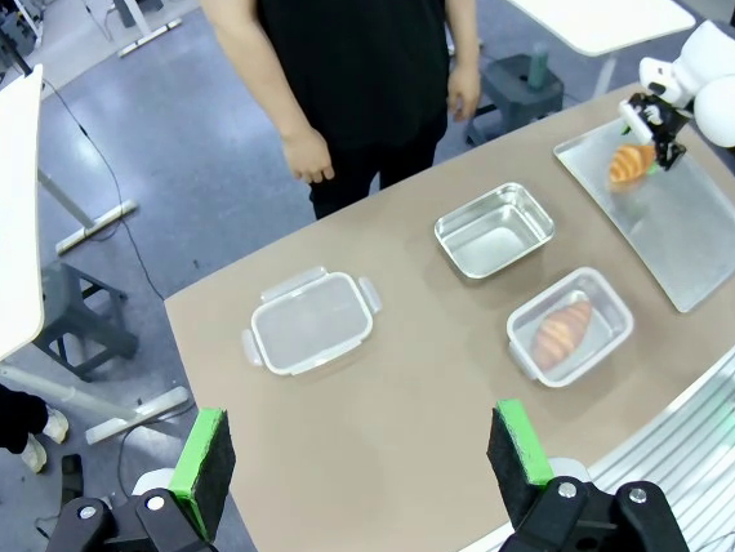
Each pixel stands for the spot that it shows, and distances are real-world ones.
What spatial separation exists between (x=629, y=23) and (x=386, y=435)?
128.2 centimetres

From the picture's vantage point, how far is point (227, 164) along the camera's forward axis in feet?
6.883

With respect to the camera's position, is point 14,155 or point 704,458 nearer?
point 704,458

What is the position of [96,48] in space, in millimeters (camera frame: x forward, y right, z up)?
(2847, -2057, 1749)

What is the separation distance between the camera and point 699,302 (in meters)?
0.703

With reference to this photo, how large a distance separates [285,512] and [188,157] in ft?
6.360

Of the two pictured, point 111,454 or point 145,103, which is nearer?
point 111,454

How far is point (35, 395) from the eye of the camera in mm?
1551

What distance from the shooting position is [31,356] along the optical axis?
1.748m

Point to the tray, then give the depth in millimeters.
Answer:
(686, 236), 762 millimeters

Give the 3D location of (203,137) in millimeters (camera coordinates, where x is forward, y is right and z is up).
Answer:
(2206, -831, 707)

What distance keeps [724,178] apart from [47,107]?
3650mm

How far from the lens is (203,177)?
208.3 cm

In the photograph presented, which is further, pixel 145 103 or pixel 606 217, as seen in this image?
pixel 145 103

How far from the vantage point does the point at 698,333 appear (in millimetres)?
680

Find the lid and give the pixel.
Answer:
(311, 320)

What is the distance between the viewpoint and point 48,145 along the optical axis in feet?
7.830

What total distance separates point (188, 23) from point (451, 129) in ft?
6.835

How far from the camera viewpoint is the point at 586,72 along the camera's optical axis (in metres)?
2.152
